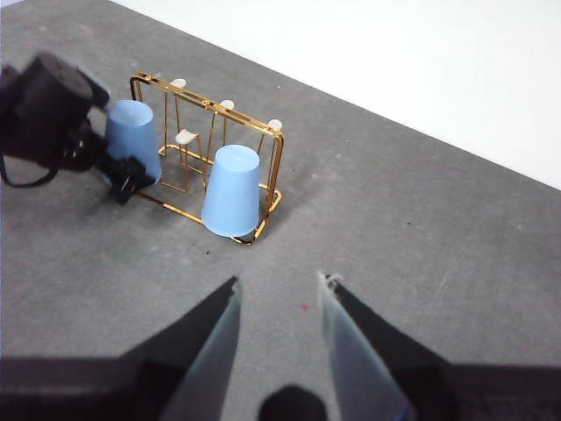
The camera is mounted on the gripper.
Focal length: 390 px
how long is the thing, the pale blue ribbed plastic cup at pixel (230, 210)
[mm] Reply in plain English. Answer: Estimated 126 mm.
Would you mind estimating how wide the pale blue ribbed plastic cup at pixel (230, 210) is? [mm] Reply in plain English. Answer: It measures about 67 mm.
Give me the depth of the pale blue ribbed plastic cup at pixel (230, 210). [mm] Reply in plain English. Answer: That's 514 mm.
